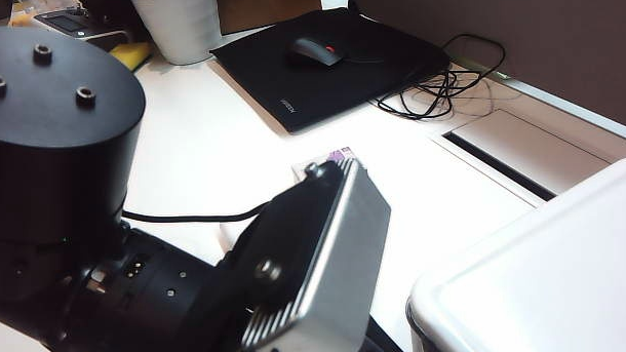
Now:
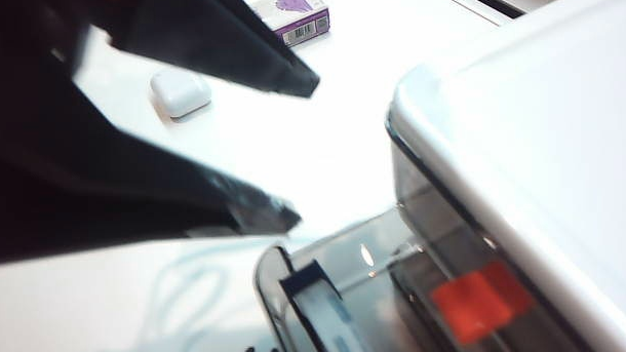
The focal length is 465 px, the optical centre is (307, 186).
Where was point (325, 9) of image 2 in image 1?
[364, 171]
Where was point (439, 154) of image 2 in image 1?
[444, 345]
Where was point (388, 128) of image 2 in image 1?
[408, 317]
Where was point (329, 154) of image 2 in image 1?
hidden
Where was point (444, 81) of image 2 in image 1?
[449, 288]
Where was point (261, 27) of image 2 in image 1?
moved
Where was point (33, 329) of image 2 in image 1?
out of view
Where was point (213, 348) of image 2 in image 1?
out of view
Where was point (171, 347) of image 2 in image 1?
out of view
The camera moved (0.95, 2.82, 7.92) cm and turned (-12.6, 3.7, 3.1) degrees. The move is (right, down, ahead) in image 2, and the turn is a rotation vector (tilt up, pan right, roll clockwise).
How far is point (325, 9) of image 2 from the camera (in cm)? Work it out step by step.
Match in image 1: (364, 171)
Lens distortion: small
Without the rotation = (364, 171) rotated by (12.6, -3.7, -3.1) degrees = (331, 64)
Parallax in y = 64 - 9 = 55 px
Pixels from centre = 64 - 186 = -122 px
Depth = (focal length * move down - pixels from centre * move ahead) / parallax = (465 * 2.82 - (-122) * 7.92) / 55 = (1311.3 - (-966.24)) / 55 = 2277.54 / 55 = 41.4 cm
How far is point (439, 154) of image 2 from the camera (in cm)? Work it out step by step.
Match in image 1: (444, 345)
Lens distortion: small
Without the rotation = (444, 345) rotated by (12.6, -3.7, -3.1) degrees = (412, 229)
Parallax in y = 229 - 154 = 75 px
Pixels from centre = 229 - 186 = 43 px
Depth = (focal length * move down - pixels from centre * move ahead) / parallax = (465 * 2.82 - 43 * 7.92) / 75 = (1311.3 - 340.56) / 75 = 970.74 / 75 = 12.9 cm
